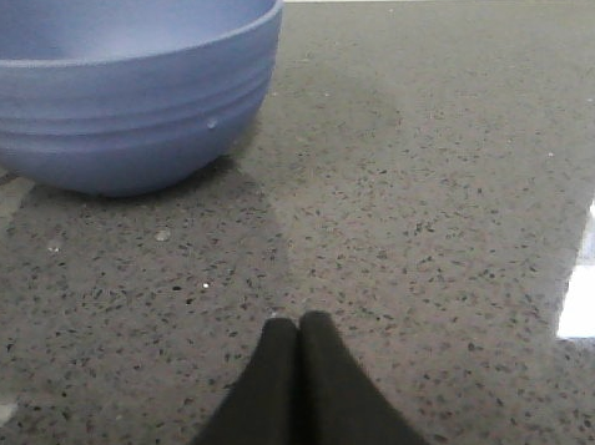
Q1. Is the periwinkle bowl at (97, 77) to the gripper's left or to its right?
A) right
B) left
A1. B) left

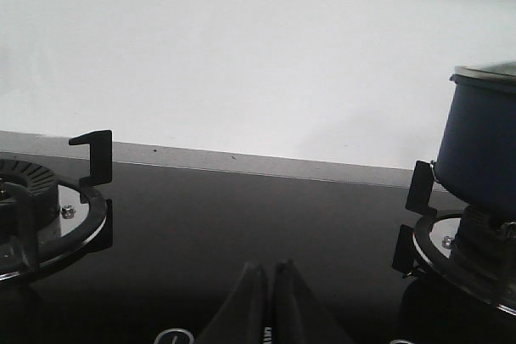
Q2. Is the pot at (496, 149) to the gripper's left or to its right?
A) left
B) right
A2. B) right

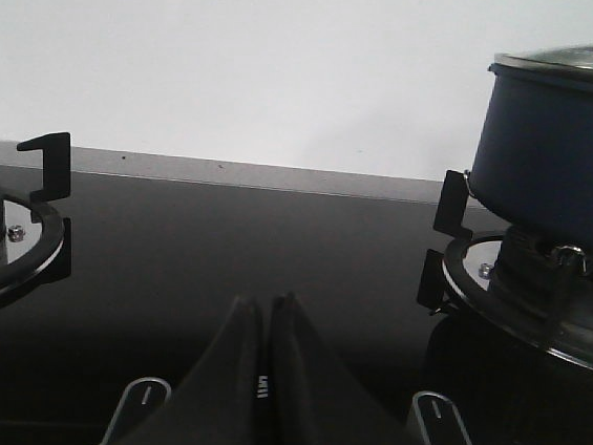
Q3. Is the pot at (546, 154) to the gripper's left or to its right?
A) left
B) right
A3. B) right

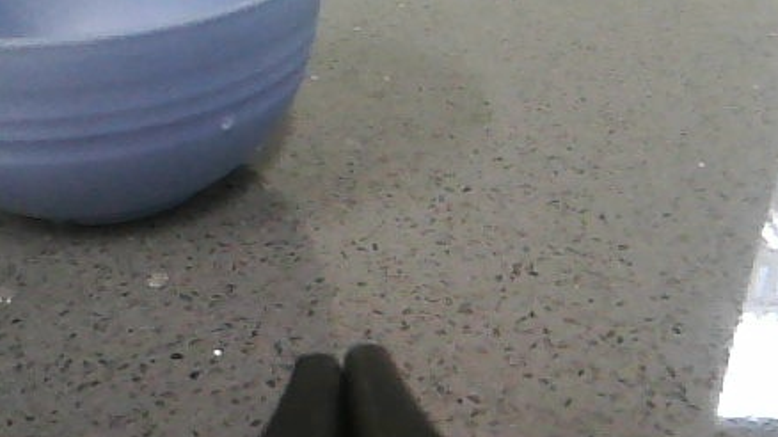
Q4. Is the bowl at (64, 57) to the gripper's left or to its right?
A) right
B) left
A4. B) left

